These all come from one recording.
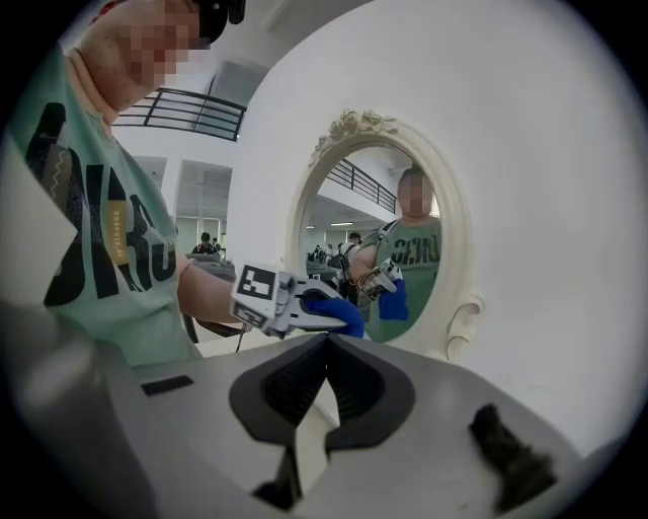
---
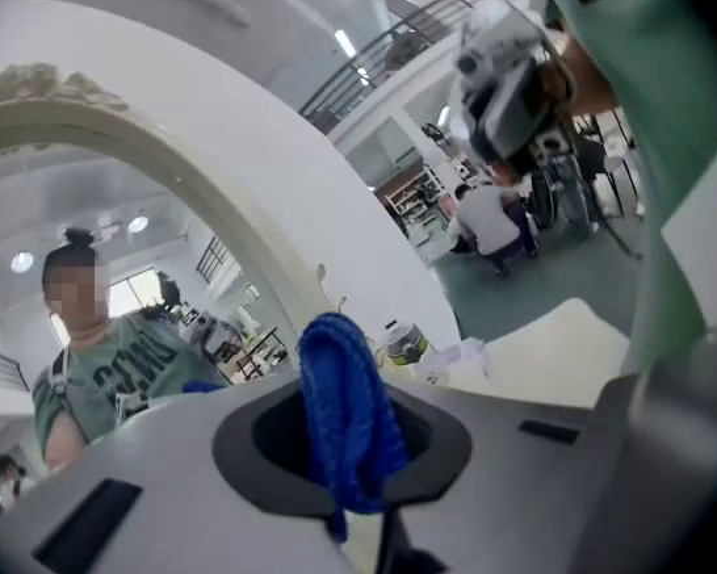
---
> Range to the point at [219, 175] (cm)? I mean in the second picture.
20.0 cm.
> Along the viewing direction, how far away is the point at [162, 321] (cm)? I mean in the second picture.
42.6 cm.
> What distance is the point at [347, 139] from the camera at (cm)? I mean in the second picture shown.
289.4 cm.
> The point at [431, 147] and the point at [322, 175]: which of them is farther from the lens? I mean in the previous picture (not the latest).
The point at [322, 175].
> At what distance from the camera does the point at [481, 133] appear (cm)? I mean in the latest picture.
9.7 cm.
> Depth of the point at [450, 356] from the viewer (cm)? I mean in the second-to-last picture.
19.7 cm.
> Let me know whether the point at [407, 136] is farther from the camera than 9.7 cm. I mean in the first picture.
Yes.
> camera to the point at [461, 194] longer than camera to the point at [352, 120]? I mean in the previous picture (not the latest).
No.
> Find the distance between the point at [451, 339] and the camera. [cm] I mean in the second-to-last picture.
19.9 cm.
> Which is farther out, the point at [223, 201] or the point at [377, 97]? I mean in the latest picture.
The point at [377, 97].
